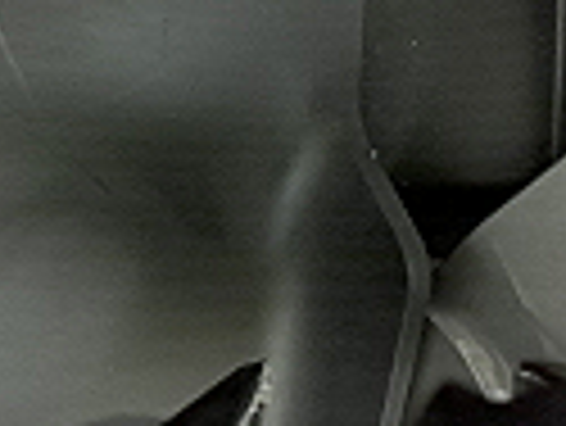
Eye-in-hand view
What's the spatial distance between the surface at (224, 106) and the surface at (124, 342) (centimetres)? 9.0 centimetres.
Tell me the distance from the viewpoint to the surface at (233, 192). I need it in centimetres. 15.2 centimetres.
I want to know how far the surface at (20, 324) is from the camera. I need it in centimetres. 13.0 centimetres.
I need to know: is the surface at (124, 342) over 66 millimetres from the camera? Yes.
